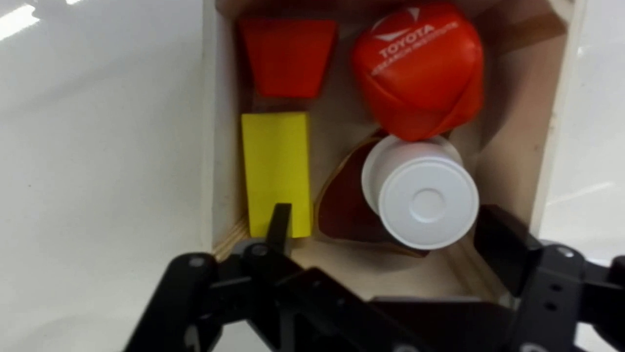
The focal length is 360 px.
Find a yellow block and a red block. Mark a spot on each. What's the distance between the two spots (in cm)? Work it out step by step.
Yellow block: pixel (276, 166), depth: about 16.3 cm
Red block: pixel (290, 56), depth: about 14.9 cm
Gap in the image plane: about 4.6 cm
Depth gap = 16.3 - 14.9 = 1.4 cm
Straight-line distance = sqrt(gap in the image plane^2 + depth gap^2) = sqrt(4.6^2 + 1.4^2) = 4.8 cm
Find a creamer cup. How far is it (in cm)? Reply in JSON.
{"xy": [428, 205], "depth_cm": 13.6}
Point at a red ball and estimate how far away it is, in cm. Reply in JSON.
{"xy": [420, 69], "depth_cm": 13.4}
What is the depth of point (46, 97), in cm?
20.5
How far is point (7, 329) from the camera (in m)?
0.24
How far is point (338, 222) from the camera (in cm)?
18.9
